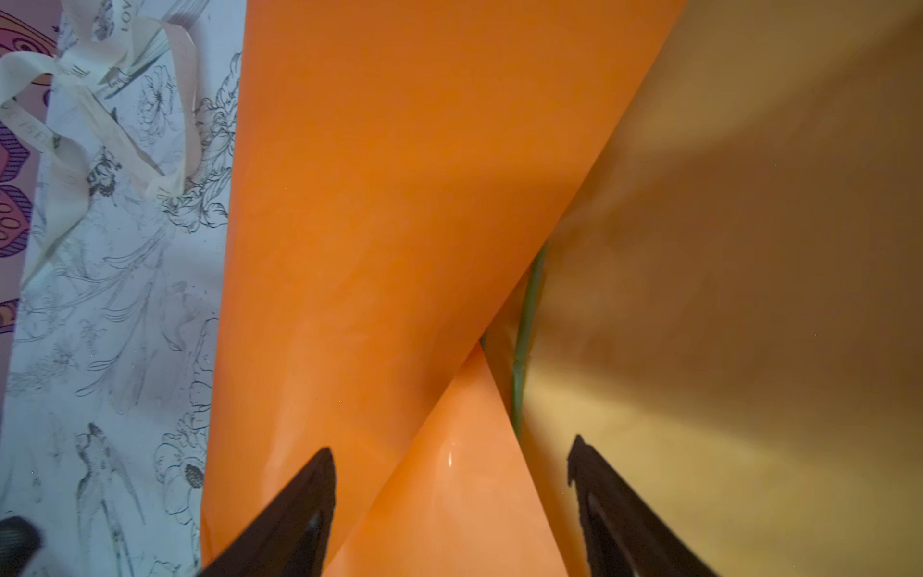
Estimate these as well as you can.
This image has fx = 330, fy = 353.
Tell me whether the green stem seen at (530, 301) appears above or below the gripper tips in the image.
Above
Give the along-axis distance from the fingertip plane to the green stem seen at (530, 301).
7.1 centimetres
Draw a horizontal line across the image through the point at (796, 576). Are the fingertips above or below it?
Above
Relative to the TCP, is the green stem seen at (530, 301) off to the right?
Yes
